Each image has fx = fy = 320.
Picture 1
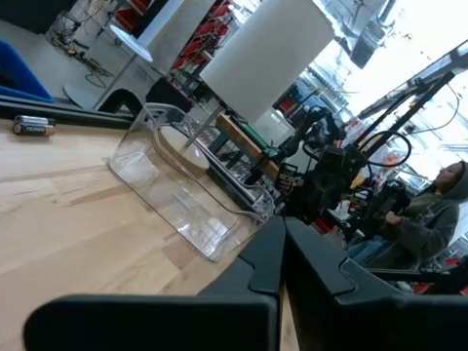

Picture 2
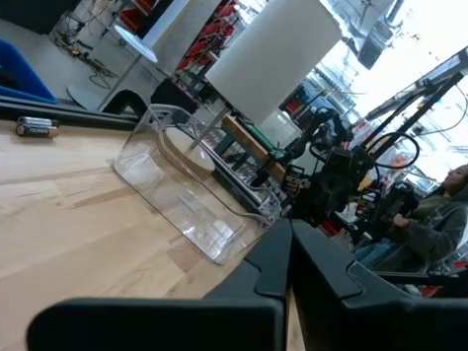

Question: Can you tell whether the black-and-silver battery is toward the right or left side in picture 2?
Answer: left

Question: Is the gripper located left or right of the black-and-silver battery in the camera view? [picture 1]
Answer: right

